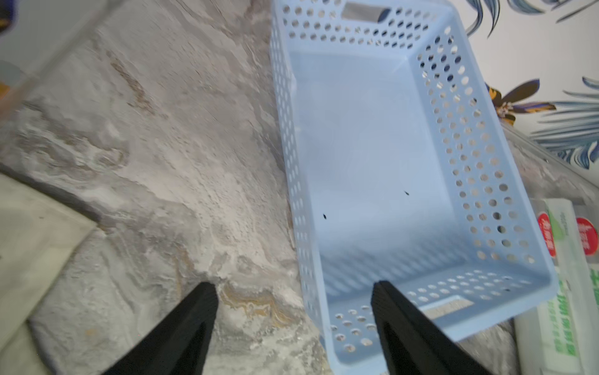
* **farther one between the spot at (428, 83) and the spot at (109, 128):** spot at (428, 83)
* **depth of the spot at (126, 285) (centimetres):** 18.6
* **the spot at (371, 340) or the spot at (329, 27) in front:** spot at (371, 340)
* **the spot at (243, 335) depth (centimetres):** 19.9
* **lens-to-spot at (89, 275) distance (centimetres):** 18.1
